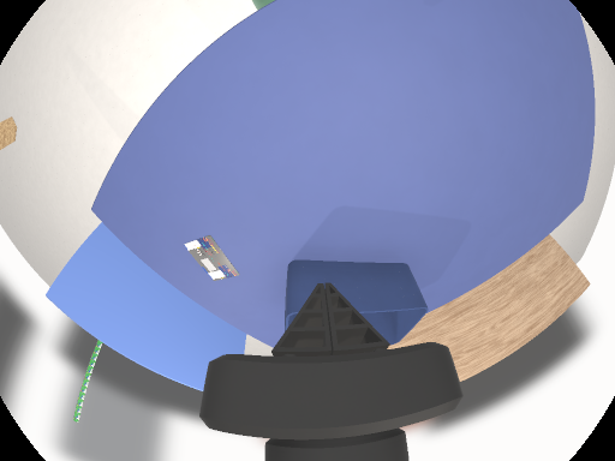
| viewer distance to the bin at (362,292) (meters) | 0.276 |
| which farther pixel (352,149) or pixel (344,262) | pixel (344,262) |
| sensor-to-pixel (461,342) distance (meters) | 0.527 |
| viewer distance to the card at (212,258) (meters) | 0.306 |
